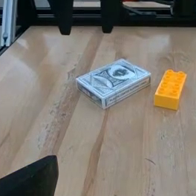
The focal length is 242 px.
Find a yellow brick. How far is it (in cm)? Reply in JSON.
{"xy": [170, 88], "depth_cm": 32.2}
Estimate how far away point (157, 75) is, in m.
0.386
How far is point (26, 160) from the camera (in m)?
0.263
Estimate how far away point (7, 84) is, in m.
0.379
